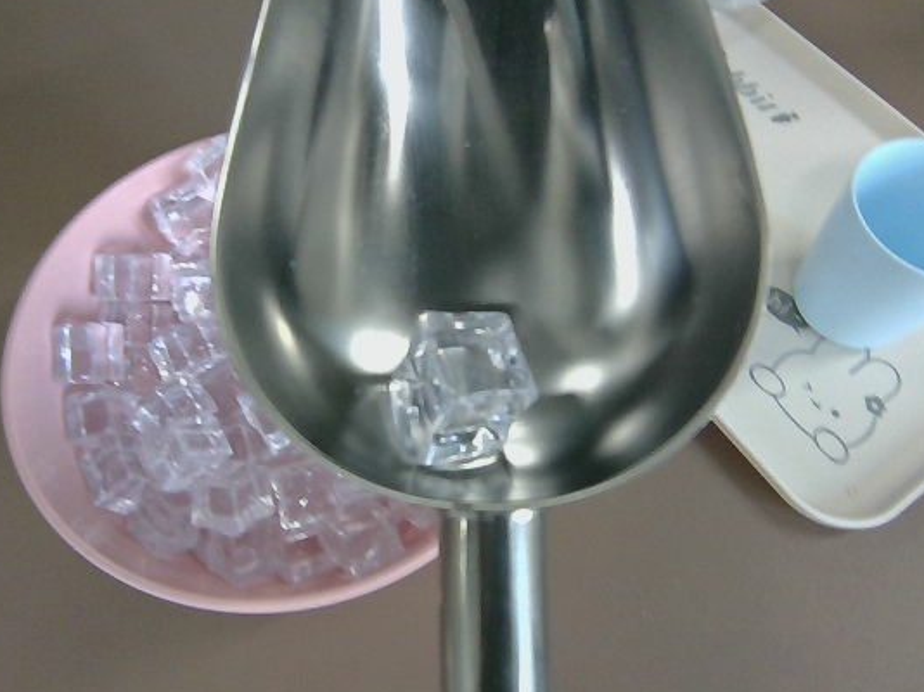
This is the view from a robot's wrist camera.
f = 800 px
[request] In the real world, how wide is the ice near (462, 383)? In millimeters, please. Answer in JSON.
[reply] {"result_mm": 27}
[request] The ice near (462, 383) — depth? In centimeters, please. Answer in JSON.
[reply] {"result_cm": 14.4}
